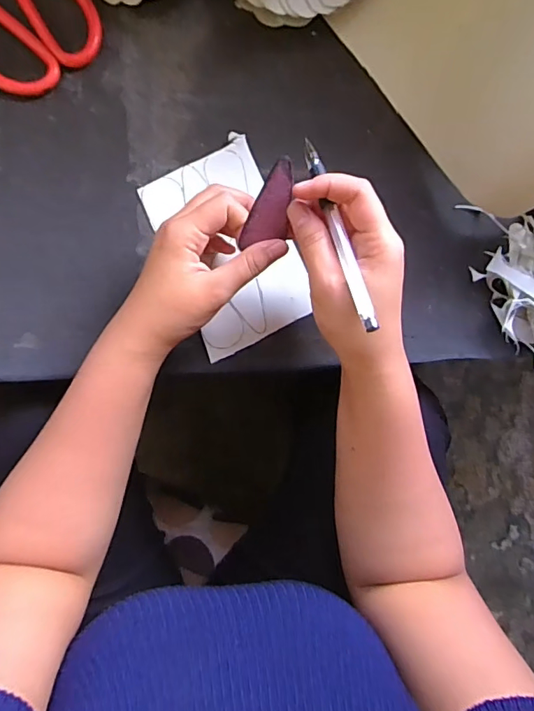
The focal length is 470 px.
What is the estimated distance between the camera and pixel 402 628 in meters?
0.321

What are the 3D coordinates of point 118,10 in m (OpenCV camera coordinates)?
(-0.117, -0.272, 0.368)

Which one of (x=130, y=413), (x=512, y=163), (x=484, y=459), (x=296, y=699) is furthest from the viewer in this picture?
(x=484, y=459)

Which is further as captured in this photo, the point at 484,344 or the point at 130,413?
the point at 484,344

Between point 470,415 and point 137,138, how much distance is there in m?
0.764

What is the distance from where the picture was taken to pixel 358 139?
40.8 cm

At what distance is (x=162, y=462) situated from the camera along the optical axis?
2.626 feet

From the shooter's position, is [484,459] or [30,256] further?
[484,459]

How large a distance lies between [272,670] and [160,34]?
464 millimetres

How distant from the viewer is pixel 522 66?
0.336 meters

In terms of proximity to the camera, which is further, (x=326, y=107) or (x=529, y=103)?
(x=326, y=107)

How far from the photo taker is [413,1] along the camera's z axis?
0.375 m

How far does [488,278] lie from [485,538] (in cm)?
66.0

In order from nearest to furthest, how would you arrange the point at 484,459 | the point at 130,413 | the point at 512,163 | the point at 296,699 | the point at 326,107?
the point at 296,699, the point at 130,413, the point at 512,163, the point at 326,107, the point at 484,459

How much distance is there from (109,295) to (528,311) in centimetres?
34.9

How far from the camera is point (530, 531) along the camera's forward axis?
2.906 feet

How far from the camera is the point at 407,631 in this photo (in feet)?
1.040

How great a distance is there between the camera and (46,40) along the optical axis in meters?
0.356

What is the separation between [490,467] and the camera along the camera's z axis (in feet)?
2.883

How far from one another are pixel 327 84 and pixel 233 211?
187 mm

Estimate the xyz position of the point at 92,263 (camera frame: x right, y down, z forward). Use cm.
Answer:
(-13.6, -7.1, 36.3)

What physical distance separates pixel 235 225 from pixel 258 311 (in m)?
0.087

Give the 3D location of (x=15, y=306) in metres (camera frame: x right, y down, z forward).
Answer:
(-0.187, -0.037, 0.347)
